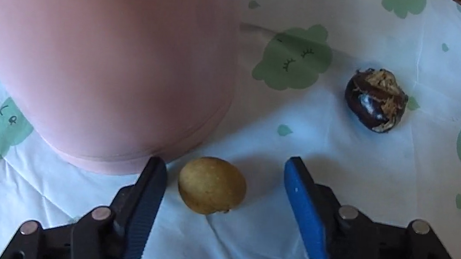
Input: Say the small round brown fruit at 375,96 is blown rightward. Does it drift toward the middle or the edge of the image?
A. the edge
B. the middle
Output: A
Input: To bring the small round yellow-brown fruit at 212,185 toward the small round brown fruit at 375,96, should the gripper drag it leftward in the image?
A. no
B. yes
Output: A
